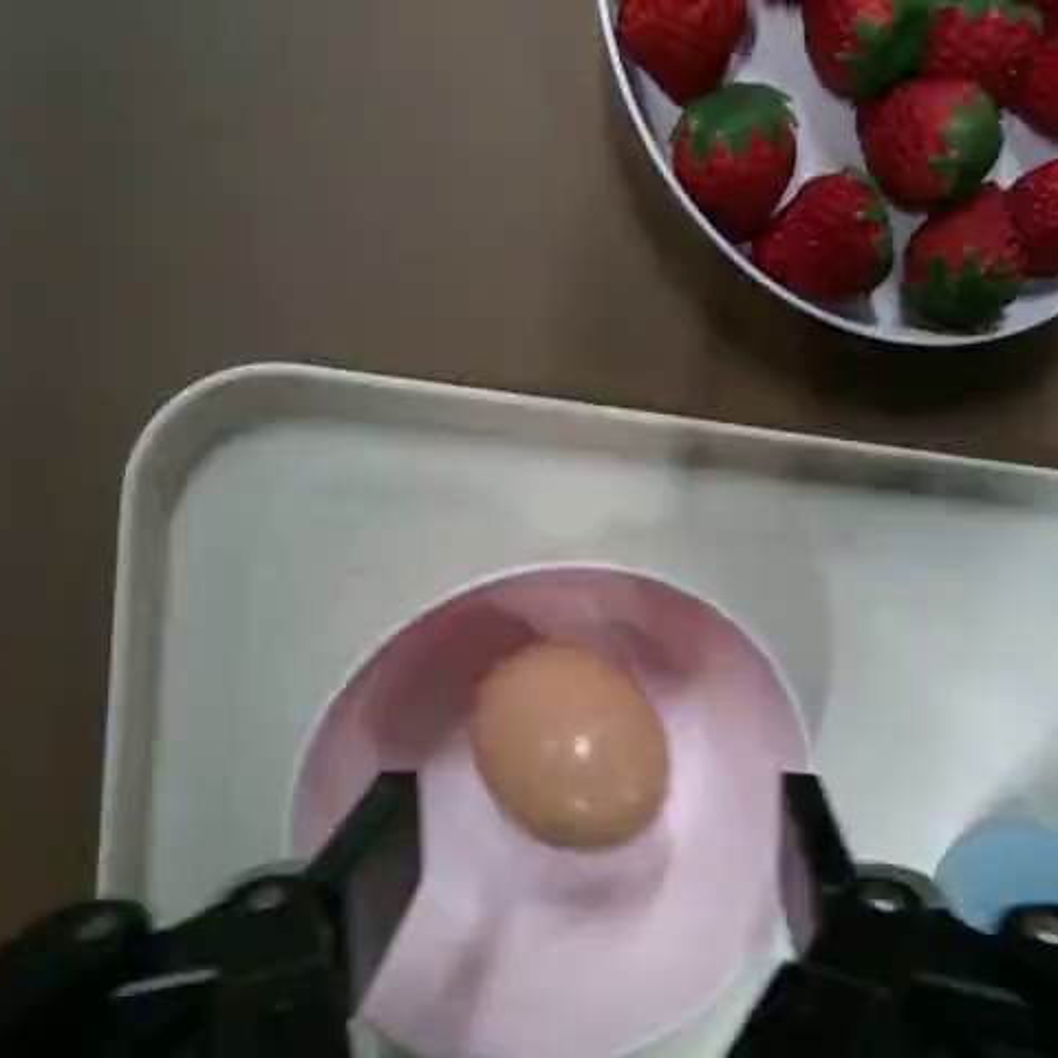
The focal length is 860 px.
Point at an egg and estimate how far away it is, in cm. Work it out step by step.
Pixel: (569, 743)
Endpoints: (492, 669), (647, 825)
Size in pixels = √((647 − 492)² + (825 − 669)²) = 220 px
Physical size ≈ 4.6 cm
Distance from the camera = focal length × physical size / size in pixels = 860 × 4.6 / 220 = 18.0 cm
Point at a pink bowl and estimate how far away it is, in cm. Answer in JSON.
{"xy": [679, 929], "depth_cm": 22.7}
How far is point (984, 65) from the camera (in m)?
0.216
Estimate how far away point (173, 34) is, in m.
0.196
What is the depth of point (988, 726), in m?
0.275
